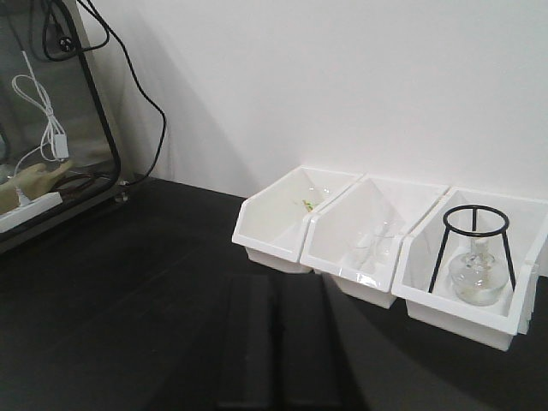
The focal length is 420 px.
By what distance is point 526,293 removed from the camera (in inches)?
19.48

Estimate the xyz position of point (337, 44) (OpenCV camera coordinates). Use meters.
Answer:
(0.112, -0.255, 0.740)

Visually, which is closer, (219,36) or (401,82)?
(401,82)

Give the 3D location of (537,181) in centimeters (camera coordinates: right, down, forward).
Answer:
(38.9, -1.5, 62.8)

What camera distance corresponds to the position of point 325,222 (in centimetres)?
71.0

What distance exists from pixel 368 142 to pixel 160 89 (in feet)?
1.977

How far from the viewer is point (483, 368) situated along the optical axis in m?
0.517

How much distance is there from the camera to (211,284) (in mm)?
772

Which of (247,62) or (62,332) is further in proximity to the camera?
(247,62)

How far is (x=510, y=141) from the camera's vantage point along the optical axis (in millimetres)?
628

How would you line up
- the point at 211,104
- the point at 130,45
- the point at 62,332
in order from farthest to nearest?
the point at 130,45
the point at 211,104
the point at 62,332

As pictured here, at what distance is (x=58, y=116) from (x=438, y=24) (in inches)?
34.58

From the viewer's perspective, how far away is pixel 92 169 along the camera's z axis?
1.125 meters

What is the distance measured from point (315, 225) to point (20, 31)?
0.807 metres

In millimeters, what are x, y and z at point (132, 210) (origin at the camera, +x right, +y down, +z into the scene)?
(-381, 52, 1147)

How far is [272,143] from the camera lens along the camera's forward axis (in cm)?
94.4

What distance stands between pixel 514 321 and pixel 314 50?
1.758ft

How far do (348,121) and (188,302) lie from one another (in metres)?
0.437

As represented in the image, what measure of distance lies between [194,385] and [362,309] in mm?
604

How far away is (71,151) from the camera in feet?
3.550

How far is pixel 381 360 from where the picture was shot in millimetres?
78

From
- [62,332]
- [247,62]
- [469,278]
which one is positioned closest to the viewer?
[469,278]

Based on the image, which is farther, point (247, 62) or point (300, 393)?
point (247, 62)
